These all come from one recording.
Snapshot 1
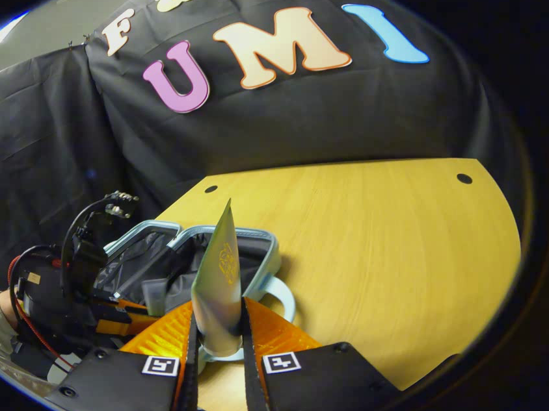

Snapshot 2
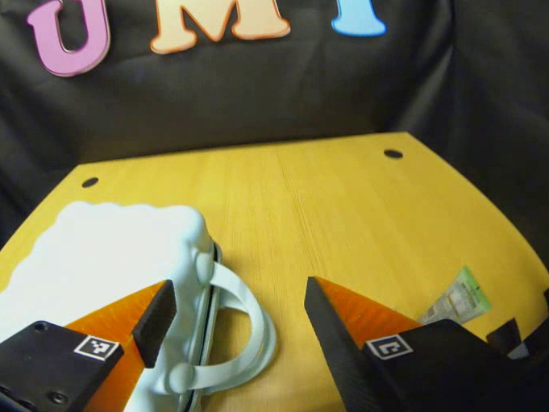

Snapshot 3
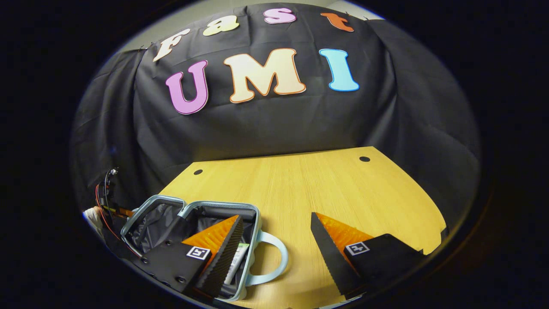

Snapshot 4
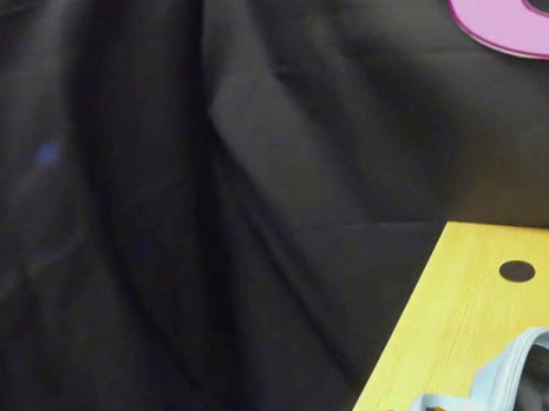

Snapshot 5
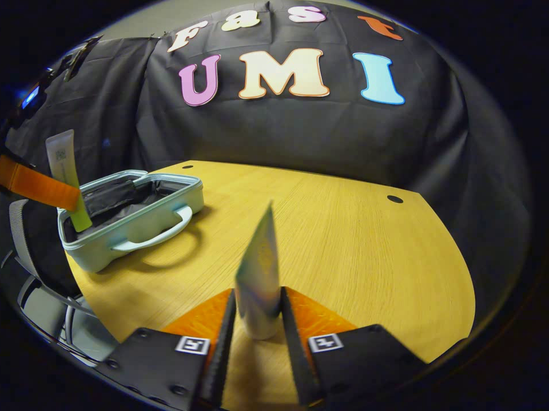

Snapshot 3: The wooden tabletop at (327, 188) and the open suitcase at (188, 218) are eighteen inches apart.
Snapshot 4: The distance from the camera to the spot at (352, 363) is thirty-one inches.
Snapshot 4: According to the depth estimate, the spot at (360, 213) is twenty-six inches from the camera.
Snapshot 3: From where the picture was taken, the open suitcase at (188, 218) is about twelve inches away.
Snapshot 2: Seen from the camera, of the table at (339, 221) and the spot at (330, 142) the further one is the spot at (330, 142).
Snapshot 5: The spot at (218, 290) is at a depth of eight inches.
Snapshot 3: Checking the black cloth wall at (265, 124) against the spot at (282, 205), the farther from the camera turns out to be the black cloth wall at (265, 124).
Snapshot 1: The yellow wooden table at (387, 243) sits fourteen inches from the camera.
